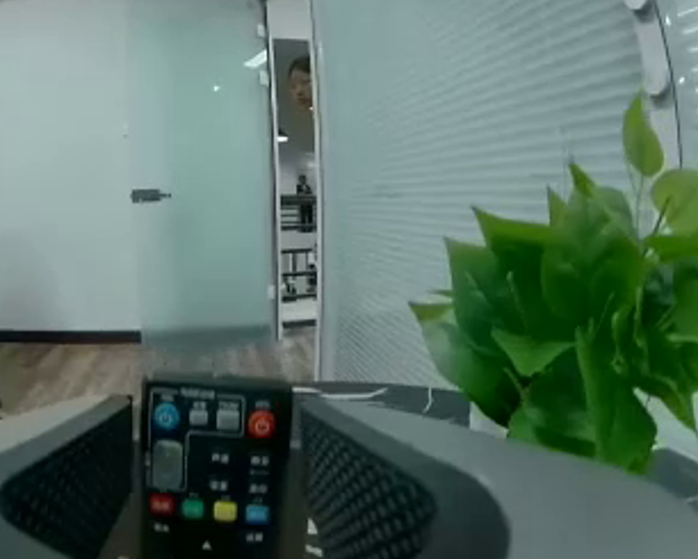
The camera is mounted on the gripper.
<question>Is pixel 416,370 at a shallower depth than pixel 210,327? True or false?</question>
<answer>true</answer>
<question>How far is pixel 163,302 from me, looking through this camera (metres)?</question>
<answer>around 1.96 m</answer>
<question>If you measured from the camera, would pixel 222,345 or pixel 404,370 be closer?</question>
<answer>pixel 404,370</answer>
